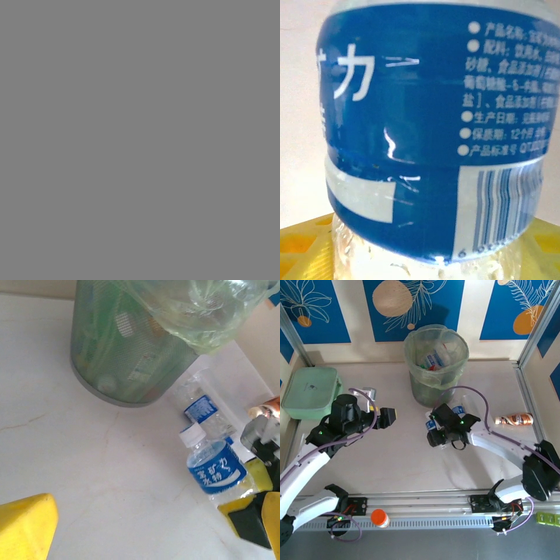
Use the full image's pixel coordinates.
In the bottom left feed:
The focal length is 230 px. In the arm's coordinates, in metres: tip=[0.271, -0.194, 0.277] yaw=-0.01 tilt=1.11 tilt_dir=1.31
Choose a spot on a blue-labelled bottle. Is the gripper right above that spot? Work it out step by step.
Blue-labelled bottle: at (216, 469)
Going straight down, the gripper lands at: (70, 554)
Gap right in the image ≈ 0.136 m
Gap up in the image ≈ 0.083 m
Image right, in the arm's axes = (cos(yaw), sin(yaw)) = (cos(-0.01), sin(-0.01)) = (1.000, -0.010)
Image up, in the arm's axes = (-sin(yaw), cos(yaw)) = (0.010, 1.000)
Move = gap right * image right + gap up * image up = 0.136 * (1.000, -0.010) + 0.083 * (0.010, 1.000) = (0.137, 0.082) m
New position = tip + move = (0.271, -0.194) + (0.137, 0.082) = (0.408, -0.112) m
Distance to move = sqrt(0.137^2 + 0.082^2) = 0.160 m
Lined up (within 0.02 m)? 0.160 >= 0.02, so no
